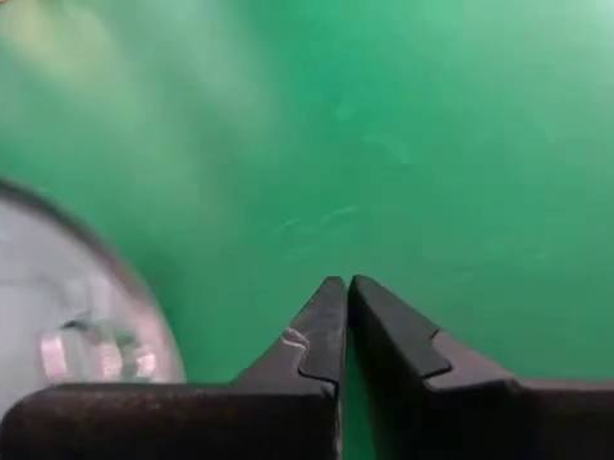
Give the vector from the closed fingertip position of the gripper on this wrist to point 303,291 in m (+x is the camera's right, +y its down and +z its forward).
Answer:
(-0.014, -0.001, 0.007)

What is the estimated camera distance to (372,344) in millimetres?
83

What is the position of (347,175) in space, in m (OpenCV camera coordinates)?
(0.013, -0.017, 0.130)

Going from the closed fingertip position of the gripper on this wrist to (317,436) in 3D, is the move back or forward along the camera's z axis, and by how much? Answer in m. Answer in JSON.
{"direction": "back", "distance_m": 0.073}

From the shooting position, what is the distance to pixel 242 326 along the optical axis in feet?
0.386

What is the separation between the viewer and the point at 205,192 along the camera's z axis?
0.147 metres

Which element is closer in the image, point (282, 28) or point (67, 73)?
point (282, 28)

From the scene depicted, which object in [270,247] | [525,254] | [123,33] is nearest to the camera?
[525,254]

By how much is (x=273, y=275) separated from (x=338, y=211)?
2.7 centimetres

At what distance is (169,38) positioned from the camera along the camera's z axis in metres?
0.201

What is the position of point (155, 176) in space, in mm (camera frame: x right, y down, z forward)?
(-57, -20, 159)

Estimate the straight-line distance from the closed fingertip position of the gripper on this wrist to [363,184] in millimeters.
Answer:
36

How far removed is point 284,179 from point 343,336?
0.242 ft

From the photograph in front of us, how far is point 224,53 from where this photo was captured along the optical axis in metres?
0.181

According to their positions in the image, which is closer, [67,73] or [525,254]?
[525,254]

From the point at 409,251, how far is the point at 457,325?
0.023 m

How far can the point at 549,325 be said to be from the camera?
0.093 meters

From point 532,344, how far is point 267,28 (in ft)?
0.515

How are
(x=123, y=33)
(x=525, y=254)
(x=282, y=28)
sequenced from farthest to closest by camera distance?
(x=123, y=33) → (x=282, y=28) → (x=525, y=254)

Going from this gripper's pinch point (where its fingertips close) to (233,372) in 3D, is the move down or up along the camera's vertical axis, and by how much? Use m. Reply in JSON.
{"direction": "down", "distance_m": 0.020}

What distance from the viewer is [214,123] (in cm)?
16.2

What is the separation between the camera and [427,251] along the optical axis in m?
0.110

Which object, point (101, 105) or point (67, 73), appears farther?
point (67, 73)

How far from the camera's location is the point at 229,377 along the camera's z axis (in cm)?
11.2

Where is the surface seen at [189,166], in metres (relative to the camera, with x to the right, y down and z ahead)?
(-0.043, -0.023, 0.155)
